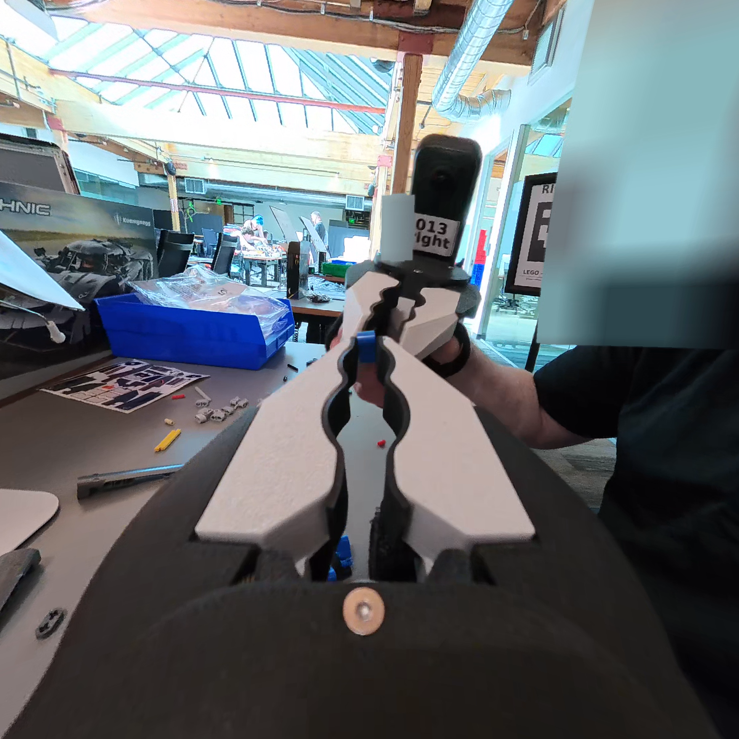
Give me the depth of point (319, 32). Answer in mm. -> 3448 millimetres from the camera.
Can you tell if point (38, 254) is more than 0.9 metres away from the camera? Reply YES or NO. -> NO
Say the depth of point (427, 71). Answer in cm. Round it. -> Point (427, 71) sits about 410 centimetres away.
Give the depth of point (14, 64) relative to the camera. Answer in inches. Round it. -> Point (14, 64) sits about 178 inches away.
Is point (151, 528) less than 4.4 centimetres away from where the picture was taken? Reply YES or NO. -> NO
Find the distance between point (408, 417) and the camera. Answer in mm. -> Estimated at 90 millimetres.
